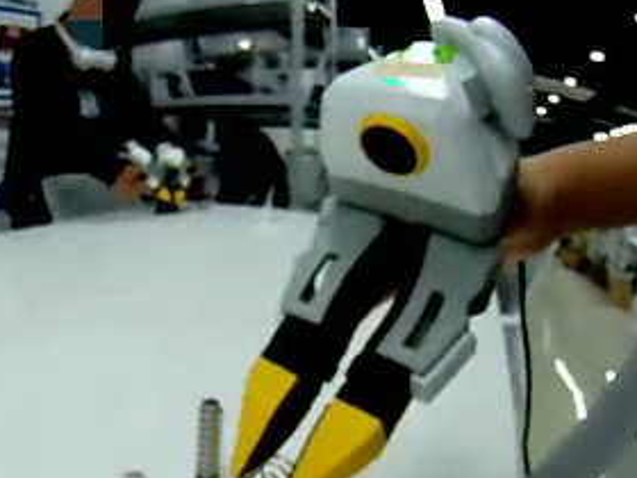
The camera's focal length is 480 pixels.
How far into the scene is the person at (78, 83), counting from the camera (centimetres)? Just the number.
131.3
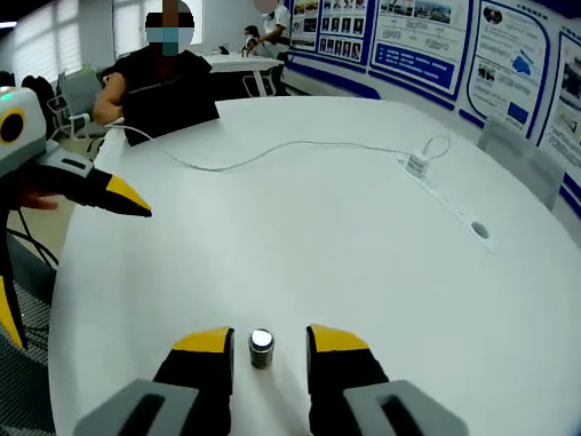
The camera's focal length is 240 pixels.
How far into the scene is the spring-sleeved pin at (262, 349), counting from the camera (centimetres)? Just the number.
12.4
